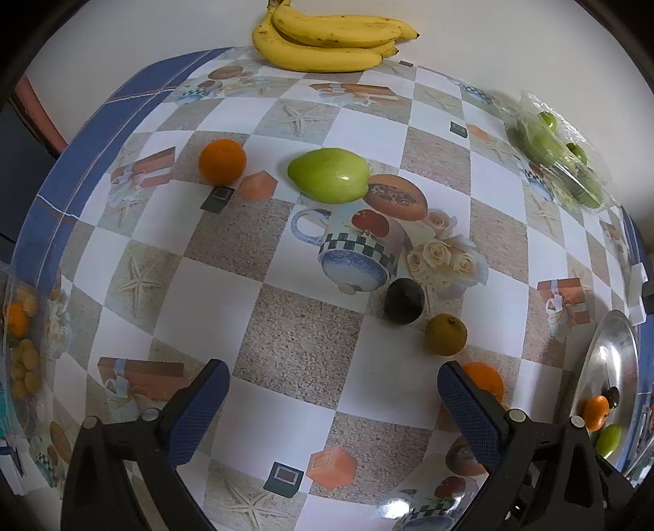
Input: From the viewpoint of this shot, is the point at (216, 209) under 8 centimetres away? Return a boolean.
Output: False
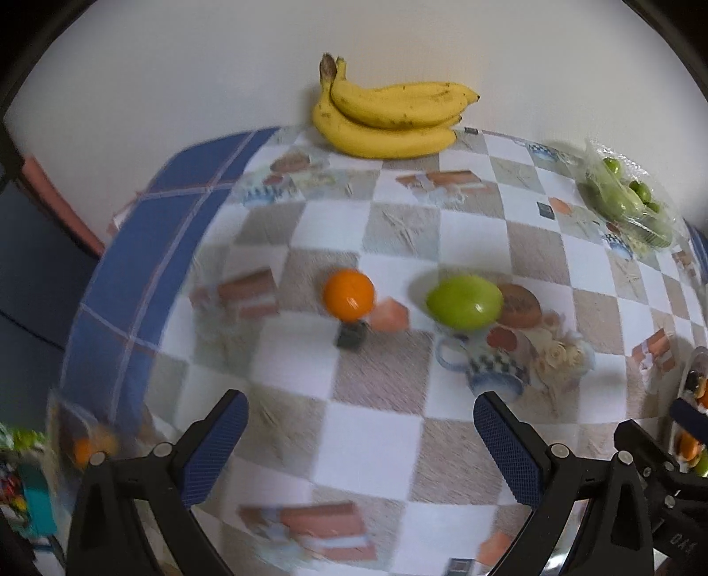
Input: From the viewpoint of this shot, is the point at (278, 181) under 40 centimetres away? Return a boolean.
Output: True
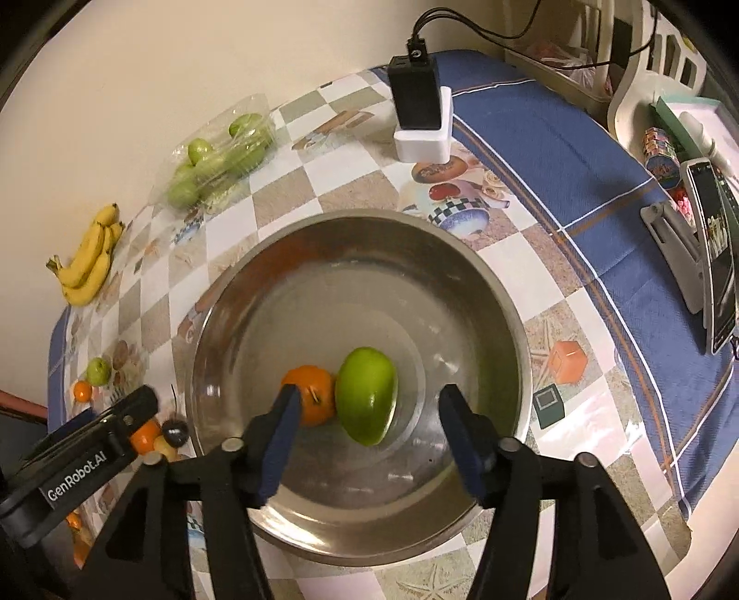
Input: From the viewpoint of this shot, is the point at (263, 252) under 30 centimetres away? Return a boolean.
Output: True
